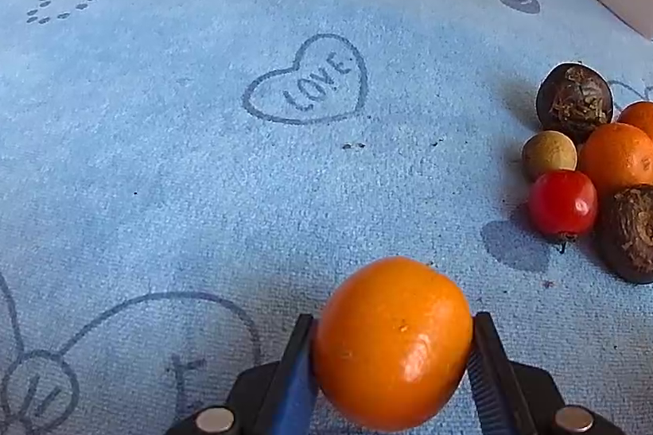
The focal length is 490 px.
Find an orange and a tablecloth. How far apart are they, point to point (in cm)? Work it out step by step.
Orange: at (394, 342), depth: about 9.6 cm
Tablecloth: at (145, 123), depth: about 19.2 cm
Offset across the image: about 12.5 cm
Depth offset = 19.2 - 9.6 = 9.6 cm
Distance = sqrt(offset across the image^2 + depth offset^2) = sqrt(12.5^2 + 9.6^2) = 15.8 cm
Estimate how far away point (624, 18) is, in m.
0.42
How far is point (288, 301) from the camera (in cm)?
15.2
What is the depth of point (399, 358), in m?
0.10
